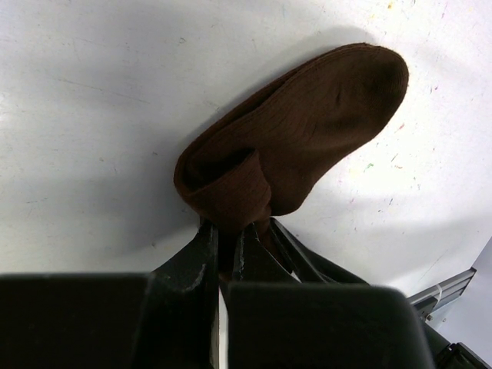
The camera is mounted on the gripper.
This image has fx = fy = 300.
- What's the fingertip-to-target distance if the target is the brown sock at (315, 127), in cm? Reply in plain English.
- Measured at the fingertips, my distance to the brown sock at (315, 127) is 7 centimetres.
